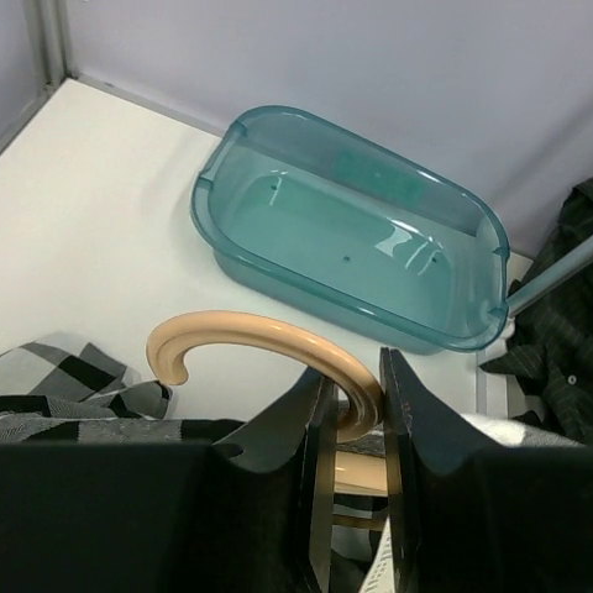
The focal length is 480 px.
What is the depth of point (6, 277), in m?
0.440
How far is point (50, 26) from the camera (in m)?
0.540
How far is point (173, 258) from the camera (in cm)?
51.7
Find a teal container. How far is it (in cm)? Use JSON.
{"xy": [313, 215], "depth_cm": 62.6}
